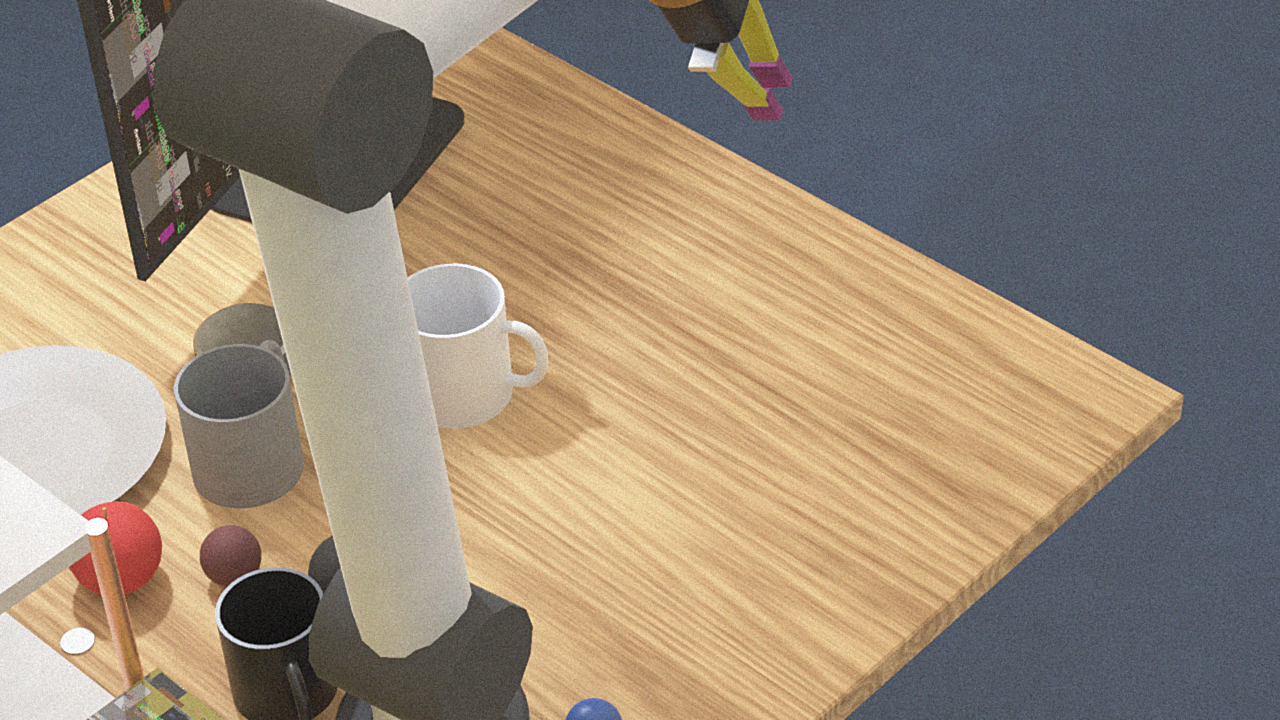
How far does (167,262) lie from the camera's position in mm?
2363

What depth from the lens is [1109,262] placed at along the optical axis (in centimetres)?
361.1

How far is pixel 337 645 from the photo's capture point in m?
1.838

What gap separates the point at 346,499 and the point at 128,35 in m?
0.546

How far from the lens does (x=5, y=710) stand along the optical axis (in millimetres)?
1963

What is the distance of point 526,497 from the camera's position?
2.130 metres

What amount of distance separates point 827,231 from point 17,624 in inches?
30.89

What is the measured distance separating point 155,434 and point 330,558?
247 millimetres

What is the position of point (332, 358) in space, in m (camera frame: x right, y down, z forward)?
(-0.184, -0.001, 1.602)

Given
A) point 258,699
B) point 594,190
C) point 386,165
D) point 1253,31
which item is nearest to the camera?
point 386,165

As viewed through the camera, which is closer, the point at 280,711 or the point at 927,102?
the point at 280,711

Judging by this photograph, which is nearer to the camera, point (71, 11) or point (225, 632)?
point (225, 632)

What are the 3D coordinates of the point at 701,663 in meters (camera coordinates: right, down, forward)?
(0.046, 0.226, 1.994)

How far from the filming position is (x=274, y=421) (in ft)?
6.860

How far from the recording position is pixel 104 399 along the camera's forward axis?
222.1cm

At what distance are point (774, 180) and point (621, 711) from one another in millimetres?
632

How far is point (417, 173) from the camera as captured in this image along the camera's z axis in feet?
7.967
